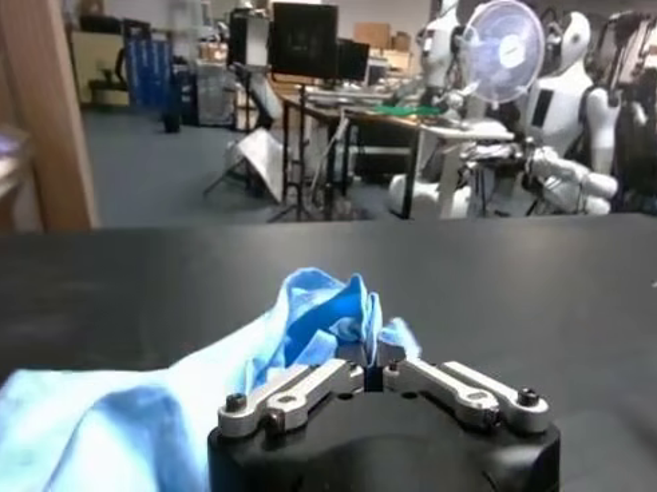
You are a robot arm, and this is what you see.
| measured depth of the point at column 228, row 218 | 293.8 centimetres |
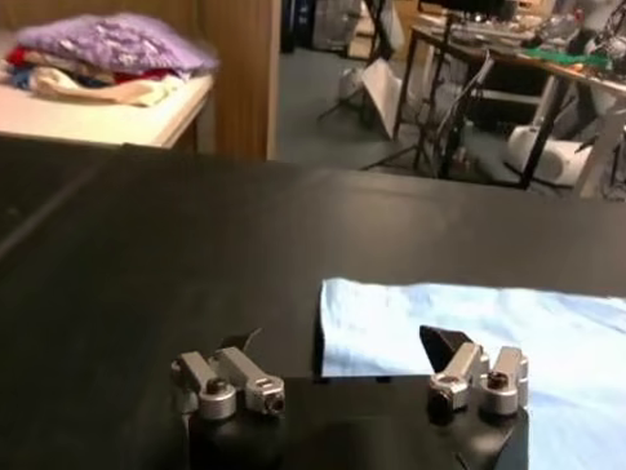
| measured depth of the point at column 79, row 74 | 63.8 centimetres |
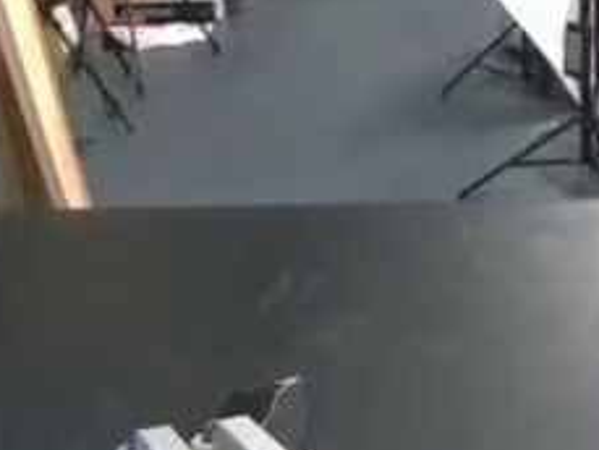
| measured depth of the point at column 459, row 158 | 276.9 centimetres |
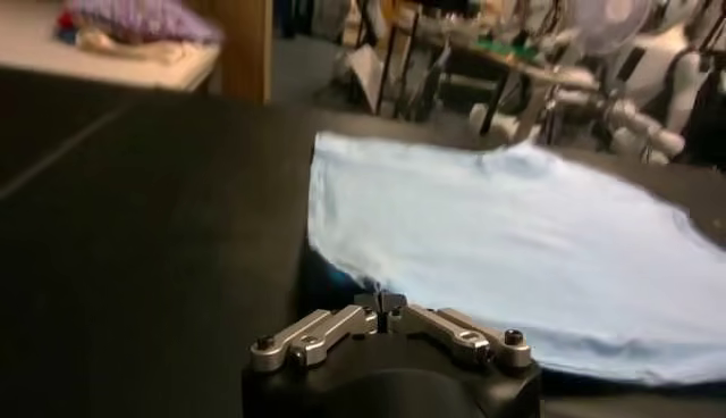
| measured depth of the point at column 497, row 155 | 63.8 centimetres |
